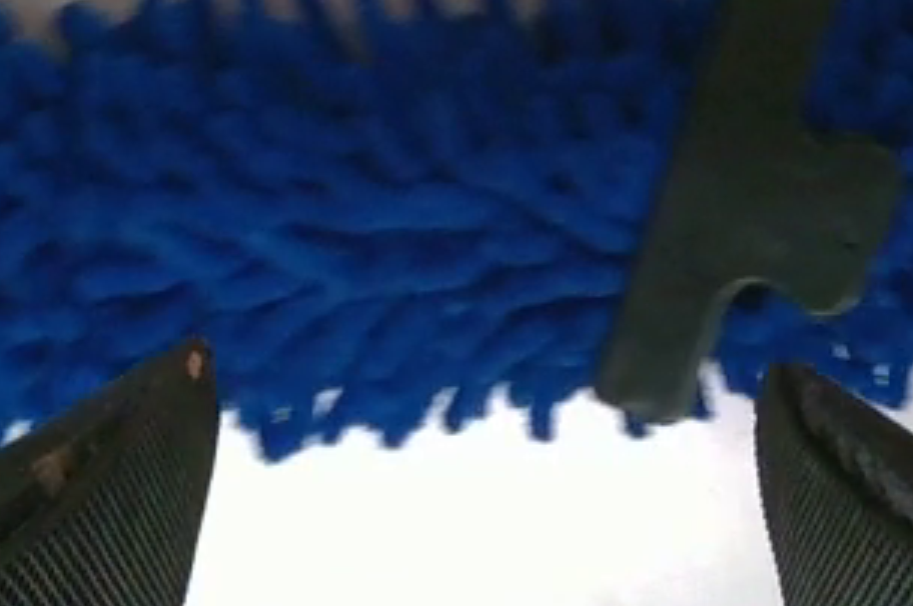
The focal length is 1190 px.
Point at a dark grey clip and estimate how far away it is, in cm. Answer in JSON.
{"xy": [746, 184], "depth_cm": 23.0}
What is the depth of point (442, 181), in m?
0.236
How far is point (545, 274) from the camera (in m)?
0.241
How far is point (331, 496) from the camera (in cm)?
27.7
